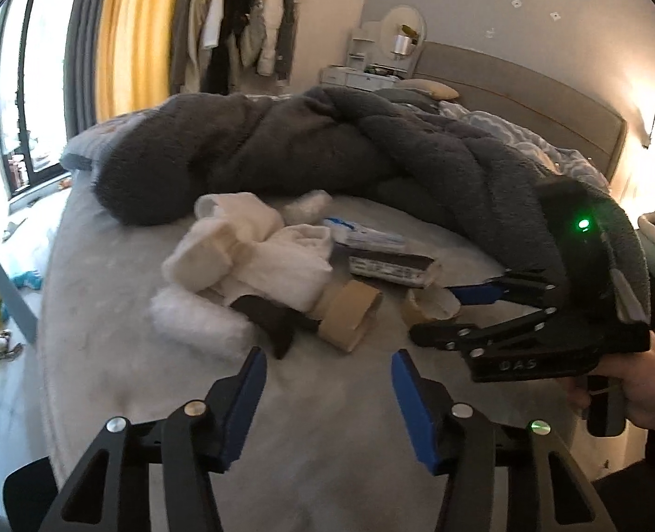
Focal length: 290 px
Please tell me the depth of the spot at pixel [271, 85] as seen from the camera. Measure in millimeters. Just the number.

1795

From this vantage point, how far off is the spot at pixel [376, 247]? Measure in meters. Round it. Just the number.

0.27

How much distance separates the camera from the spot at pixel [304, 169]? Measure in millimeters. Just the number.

337

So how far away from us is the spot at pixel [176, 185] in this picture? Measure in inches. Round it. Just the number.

10

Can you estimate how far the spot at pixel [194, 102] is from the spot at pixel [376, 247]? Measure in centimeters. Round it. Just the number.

26

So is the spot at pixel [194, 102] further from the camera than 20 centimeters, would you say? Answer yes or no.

yes

